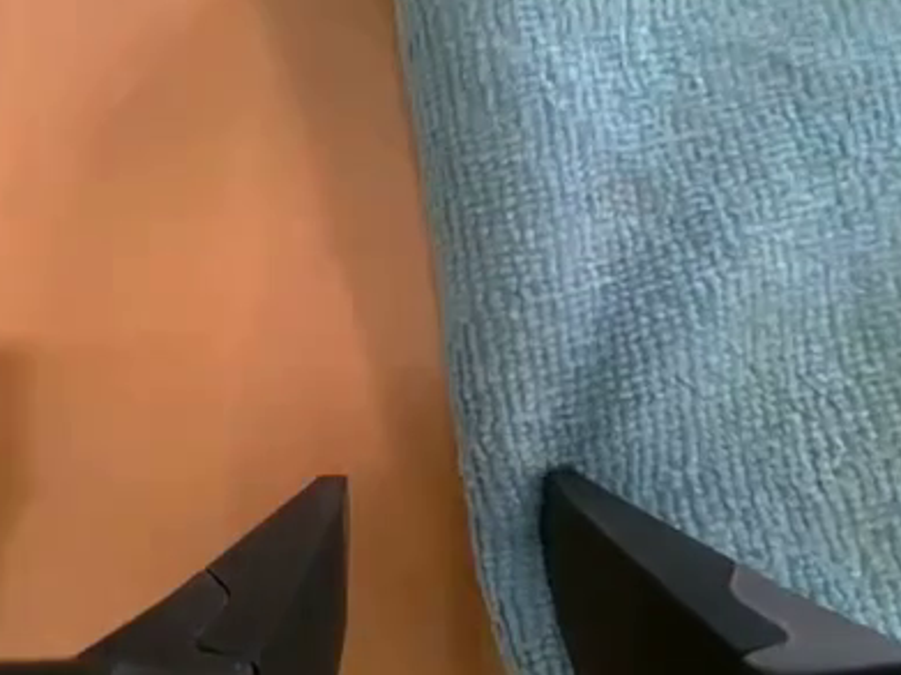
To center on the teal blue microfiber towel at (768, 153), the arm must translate right.
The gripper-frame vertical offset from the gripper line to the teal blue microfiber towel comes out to 48mm up.
